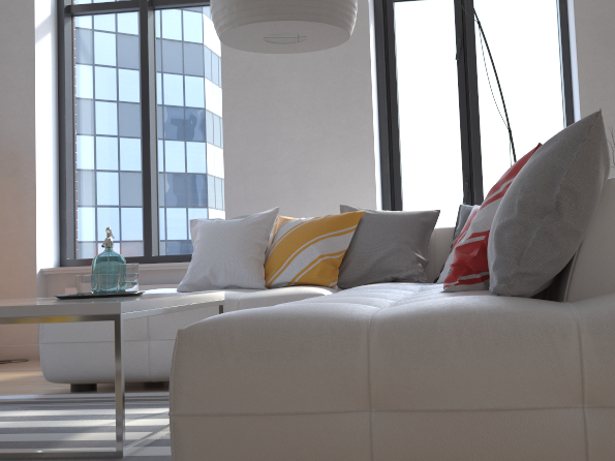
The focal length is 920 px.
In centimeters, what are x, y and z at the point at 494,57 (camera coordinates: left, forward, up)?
(-129, 620, 119)

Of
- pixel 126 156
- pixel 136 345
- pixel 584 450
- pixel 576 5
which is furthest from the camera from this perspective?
pixel 126 156

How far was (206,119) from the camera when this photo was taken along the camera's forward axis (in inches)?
258

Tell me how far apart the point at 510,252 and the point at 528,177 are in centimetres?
19

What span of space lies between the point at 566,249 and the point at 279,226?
2881mm

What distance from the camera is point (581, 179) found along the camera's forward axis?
2087 mm

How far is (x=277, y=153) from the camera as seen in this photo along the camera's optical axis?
5972 millimetres

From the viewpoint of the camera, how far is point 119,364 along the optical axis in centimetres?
264

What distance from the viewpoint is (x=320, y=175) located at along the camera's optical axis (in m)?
5.91

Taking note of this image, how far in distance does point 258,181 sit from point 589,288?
12.8 ft

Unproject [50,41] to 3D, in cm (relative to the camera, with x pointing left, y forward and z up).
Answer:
(182, 653, 134)

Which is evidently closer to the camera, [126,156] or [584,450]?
[584,450]

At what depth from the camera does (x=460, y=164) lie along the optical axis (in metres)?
6.21

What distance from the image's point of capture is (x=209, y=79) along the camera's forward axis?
6562mm

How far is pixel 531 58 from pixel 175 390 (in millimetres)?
4863

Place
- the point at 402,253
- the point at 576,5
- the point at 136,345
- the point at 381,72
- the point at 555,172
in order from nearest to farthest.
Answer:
the point at 555,172 → the point at 136,345 → the point at 402,253 → the point at 576,5 → the point at 381,72

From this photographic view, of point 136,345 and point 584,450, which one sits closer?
point 584,450

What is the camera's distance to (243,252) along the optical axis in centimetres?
475

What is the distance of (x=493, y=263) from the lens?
7.02ft

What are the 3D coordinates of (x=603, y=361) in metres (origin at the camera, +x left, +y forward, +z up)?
(-0.57, 1.74, -0.25)

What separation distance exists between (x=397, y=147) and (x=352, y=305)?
4.27 metres

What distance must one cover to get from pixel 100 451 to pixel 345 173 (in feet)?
11.5

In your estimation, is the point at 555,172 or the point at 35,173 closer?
the point at 555,172
